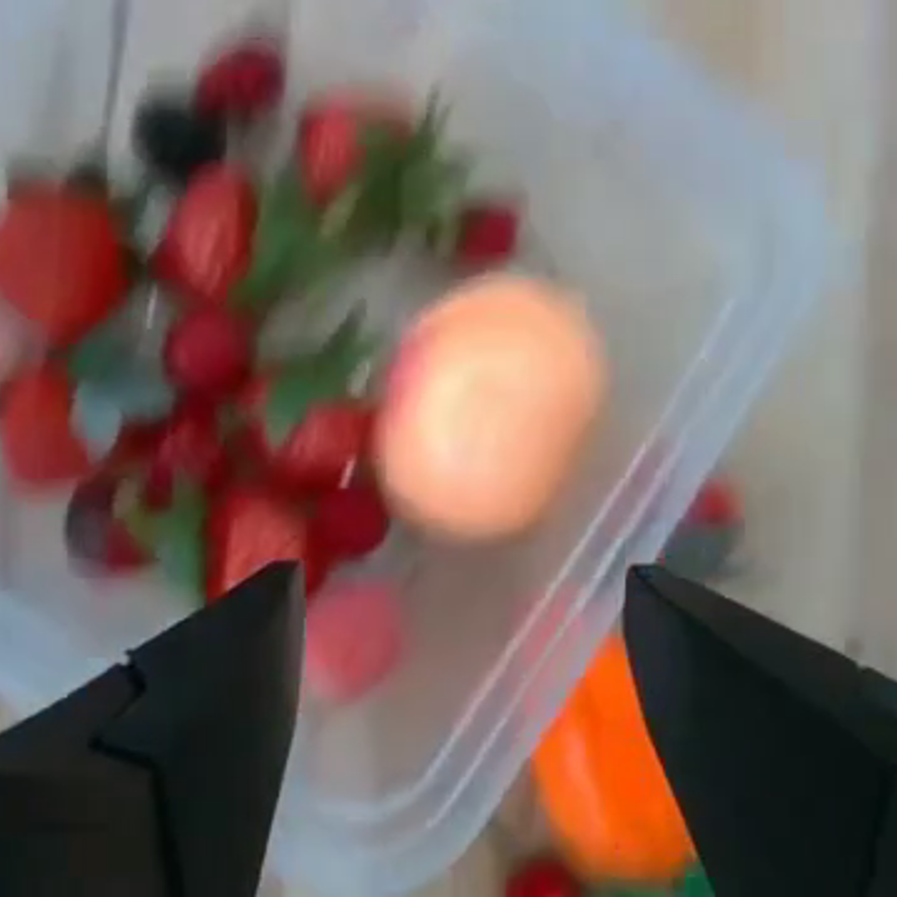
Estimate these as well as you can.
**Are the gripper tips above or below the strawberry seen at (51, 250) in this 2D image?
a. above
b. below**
b

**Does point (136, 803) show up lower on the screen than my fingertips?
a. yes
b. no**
a

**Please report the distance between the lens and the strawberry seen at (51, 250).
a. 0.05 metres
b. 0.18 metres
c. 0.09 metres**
b

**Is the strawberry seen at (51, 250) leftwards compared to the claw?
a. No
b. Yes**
b

